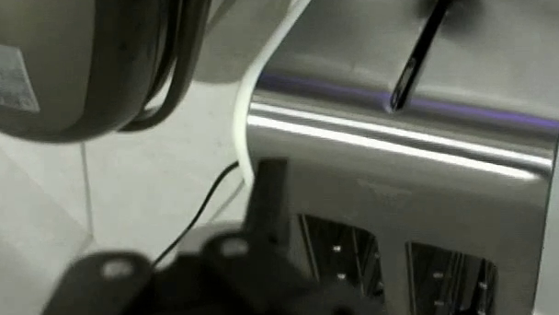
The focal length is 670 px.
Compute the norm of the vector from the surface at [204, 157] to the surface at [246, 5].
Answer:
Approx. 21.4 cm
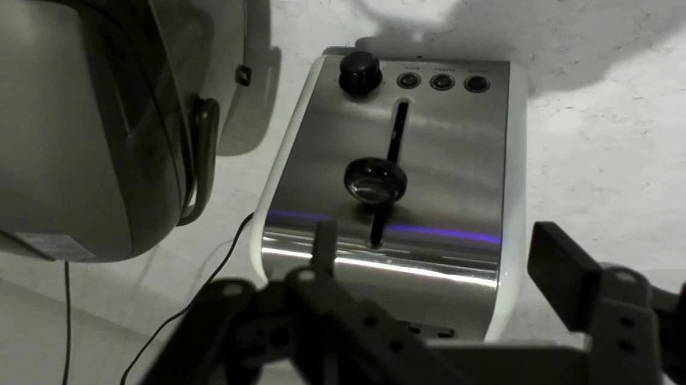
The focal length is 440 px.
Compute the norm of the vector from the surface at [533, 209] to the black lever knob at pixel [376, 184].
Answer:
Approx. 31.3 cm
